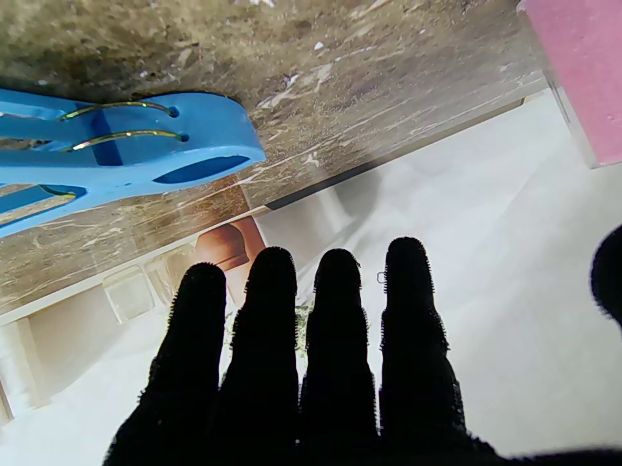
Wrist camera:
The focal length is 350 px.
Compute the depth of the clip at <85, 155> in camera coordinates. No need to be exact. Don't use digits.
one hundred thirty millimetres
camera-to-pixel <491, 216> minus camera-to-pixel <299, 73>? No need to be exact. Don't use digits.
four hundred fifteen millimetres
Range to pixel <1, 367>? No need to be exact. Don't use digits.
six hundred millimetres
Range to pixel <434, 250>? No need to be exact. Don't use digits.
five hundred ninety-five millimetres
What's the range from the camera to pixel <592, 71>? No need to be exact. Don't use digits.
one hundred sixty-two millimetres
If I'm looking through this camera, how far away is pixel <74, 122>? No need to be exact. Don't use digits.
one hundred thirty-one millimetres
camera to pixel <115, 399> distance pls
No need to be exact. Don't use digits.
five hundred ninety-six millimetres
